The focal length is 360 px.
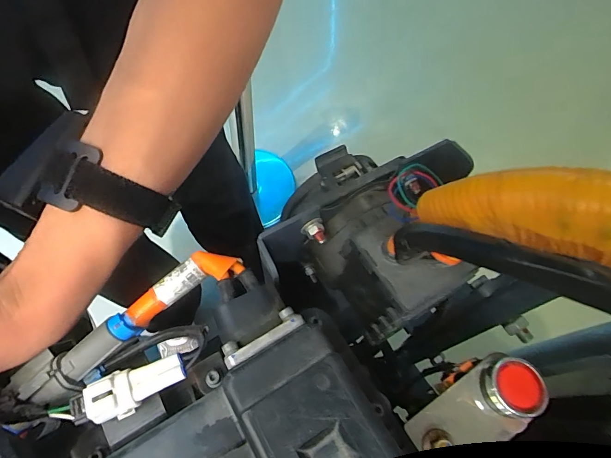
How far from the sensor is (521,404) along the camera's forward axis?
18.0 cm

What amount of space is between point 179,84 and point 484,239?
15.6cm

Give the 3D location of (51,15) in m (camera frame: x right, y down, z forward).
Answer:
(-0.223, -0.187, 0.317)

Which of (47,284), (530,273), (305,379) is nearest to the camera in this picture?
(530,273)

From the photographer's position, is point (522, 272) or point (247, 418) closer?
point (522, 272)

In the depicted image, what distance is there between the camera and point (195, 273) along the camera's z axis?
19.4cm

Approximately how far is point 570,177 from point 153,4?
0.207 metres

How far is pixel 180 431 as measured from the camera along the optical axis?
0.530ft

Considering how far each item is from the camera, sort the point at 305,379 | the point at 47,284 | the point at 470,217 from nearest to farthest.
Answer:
the point at 470,217 → the point at 305,379 → the point at 47,284

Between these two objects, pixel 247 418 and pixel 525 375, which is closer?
pixel 247 418

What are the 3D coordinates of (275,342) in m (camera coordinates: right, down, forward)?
(-0.013, 0.051, 0.160)

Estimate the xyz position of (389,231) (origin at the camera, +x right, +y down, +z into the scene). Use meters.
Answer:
(0.042, 0.001, 0.179)

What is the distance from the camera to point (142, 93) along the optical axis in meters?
0.181

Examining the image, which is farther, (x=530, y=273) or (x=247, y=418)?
(x=247, y=418)

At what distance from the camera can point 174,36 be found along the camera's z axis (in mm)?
179

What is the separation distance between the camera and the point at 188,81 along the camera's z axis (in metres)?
0.181

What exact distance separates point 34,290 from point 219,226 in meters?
0.476

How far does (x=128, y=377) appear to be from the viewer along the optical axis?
0.548 feet

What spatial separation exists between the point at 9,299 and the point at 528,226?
23.0 centimetres

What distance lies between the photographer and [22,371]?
187 mm

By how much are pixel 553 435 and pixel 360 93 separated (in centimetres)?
139.4

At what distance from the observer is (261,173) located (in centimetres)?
114.2

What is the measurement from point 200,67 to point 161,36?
2.4 cm
